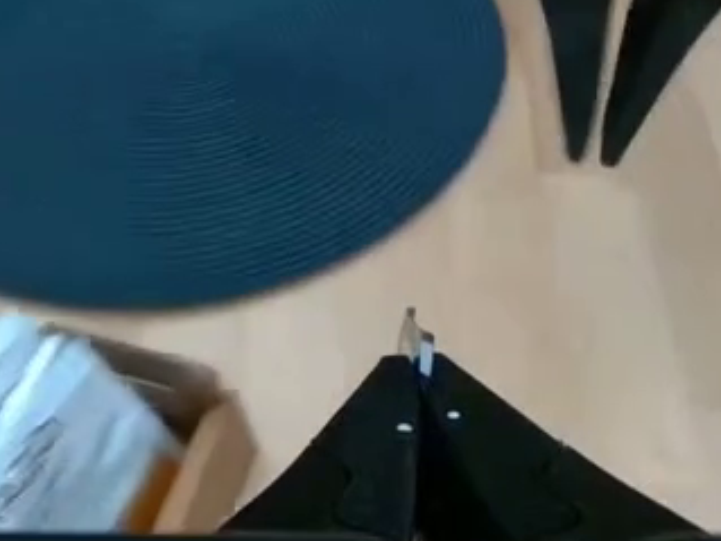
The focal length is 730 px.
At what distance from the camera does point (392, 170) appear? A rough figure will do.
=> 15 in
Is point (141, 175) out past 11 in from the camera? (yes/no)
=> yes
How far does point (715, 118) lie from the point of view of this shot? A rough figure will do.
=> 15 in
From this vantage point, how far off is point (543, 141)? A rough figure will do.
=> 15 in
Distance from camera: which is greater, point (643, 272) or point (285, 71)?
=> point (285, 71)
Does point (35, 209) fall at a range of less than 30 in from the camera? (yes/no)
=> yes
